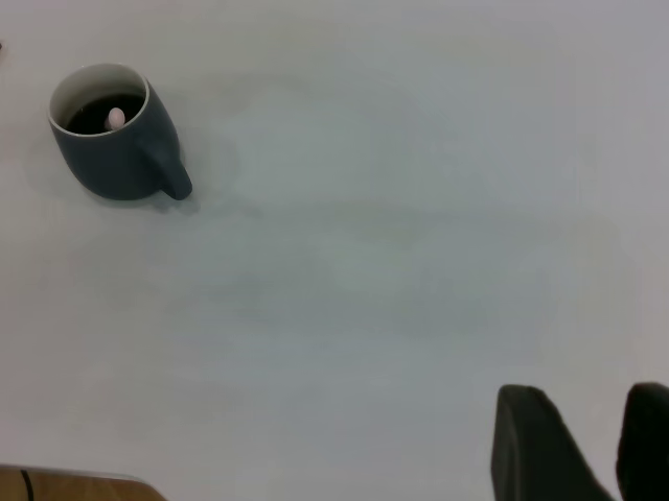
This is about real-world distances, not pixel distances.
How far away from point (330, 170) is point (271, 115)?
0.298ft

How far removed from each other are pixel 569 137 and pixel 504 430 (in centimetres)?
57.5

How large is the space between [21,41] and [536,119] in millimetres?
545

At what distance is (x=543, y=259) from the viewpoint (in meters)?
0.56

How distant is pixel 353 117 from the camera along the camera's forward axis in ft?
2.09

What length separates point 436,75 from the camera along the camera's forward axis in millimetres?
667

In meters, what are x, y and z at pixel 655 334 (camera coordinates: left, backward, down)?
(-0.267, -0.524, 0.064)

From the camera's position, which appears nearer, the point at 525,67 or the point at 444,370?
the point at 444,370

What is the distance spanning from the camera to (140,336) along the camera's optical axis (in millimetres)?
516

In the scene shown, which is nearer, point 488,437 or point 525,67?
point 488,437

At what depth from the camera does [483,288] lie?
0.54 meters

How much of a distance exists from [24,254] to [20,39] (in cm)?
27.4

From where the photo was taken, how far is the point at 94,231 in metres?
0.57

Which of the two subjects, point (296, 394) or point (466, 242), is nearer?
point (296, 394)

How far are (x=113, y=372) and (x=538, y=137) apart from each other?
1.464 feet

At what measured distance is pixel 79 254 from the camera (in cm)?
55.5

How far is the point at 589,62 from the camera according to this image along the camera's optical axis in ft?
2.23

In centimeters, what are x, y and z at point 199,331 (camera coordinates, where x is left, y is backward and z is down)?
(10.6, -52.0, 6.2)

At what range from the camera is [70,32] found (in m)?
0.69

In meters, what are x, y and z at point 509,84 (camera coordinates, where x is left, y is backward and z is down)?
(-0.187, -0.662, -0.178)

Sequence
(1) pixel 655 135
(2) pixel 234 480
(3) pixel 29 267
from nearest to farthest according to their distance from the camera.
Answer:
1. (2) pixel 234 480
2. (3) pixel 29 267
3. (1) pixel 655 135

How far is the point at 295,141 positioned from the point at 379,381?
25.4 centimetres

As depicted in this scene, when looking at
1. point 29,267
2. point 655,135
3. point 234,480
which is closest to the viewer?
point 234,480
